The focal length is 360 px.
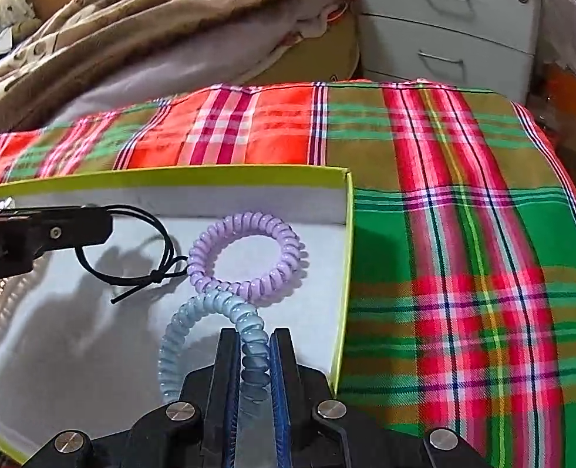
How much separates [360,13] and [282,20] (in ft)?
0.72

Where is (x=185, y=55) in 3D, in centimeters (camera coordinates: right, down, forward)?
(-15.0, -27.4, 48.7)

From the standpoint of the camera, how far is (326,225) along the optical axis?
178 mm

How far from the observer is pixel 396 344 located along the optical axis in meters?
0.14

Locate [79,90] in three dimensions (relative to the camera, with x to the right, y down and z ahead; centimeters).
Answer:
(-29.3, -21.2, 42.8)

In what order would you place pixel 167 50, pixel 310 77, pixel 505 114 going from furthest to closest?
pixel 310 77 > pixel 167 50 > pixel 505 114

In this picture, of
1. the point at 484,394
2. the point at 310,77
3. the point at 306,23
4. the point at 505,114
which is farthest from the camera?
the point at 310,77

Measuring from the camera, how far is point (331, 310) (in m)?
0.15

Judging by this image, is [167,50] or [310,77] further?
[310,77]

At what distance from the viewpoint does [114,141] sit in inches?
9.97

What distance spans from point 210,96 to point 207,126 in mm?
43

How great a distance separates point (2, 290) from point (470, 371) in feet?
0.84

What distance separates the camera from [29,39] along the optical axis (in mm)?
933

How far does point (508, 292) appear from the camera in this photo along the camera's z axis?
140 mm

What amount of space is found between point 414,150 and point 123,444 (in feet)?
0.68

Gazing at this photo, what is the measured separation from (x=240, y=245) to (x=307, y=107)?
0.400 ft

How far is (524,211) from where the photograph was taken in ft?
0.55

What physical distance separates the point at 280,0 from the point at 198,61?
186 mm

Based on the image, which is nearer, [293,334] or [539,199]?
[293,334]

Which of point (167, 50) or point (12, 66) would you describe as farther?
point (12, 66)

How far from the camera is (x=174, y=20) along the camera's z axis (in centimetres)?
49.4

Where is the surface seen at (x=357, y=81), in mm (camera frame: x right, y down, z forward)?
(58, -122, 269)

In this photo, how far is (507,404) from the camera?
0.363 feet
